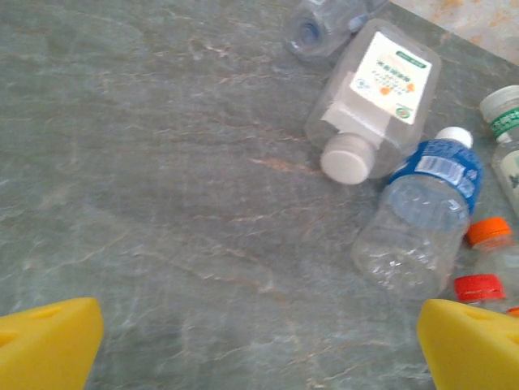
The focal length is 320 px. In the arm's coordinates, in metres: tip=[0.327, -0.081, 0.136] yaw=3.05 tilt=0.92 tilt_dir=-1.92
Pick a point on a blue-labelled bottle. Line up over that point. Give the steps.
Blue-labelled bottle: pixel (406, 249)
Going straight down, the gripper lands at: (199, 329)
Error right in the image ≈ 0.122 m
Error up in the image ≈ 0.046 m
Image right, in the arm's axes = (cos(yaw), sin(yaw)) = (cos(3.05), sin(3.05)) = (-0.996, 0.091)
Image up, in the arm's axes = (-sin(yaw), cos(yaw)) = (-0.091, -0.996)
Move = error right · image right + error up · image up = 0.122 · (-0.996, 0.091) + 0.046 · (-0.091, -0.996) = (-0.126, -0.035) m
New position = tip + move = (0.327, -0.081) + (-0.126, -0.035) = (0.201, -0.116) m
Distance to move = √((-0.126)² + (-0.035)²) = 0.131 m
Lined up already (within 0.02 m)? 0.131 ≥ 0.02, so no
